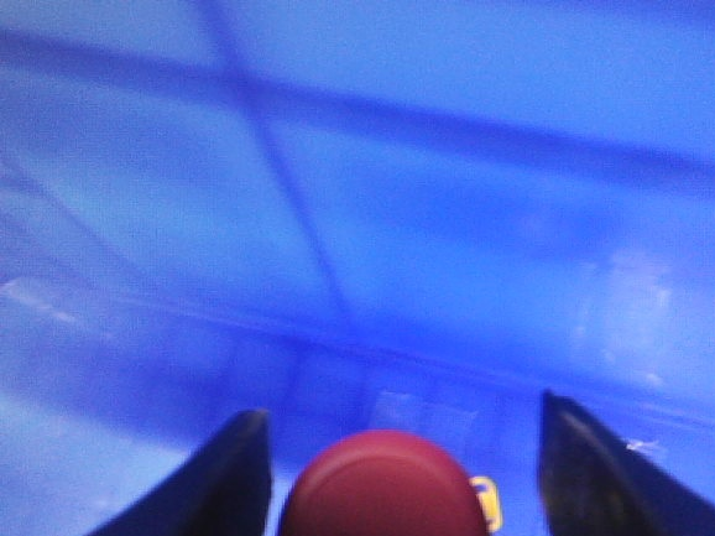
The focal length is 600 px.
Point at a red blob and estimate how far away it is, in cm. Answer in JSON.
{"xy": [384, 519], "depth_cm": 10.3}
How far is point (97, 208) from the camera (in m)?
0.126
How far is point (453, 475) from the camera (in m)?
0.107
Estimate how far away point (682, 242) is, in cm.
8.3
